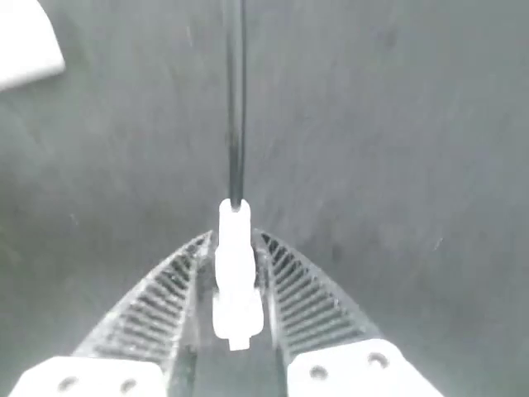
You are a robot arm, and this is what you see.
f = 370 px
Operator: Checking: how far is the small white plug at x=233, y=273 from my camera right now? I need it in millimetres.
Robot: around 116 mm
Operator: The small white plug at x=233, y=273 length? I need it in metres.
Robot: around 0.045 m
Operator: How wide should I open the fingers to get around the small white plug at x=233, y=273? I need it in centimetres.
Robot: around 1.3 cm
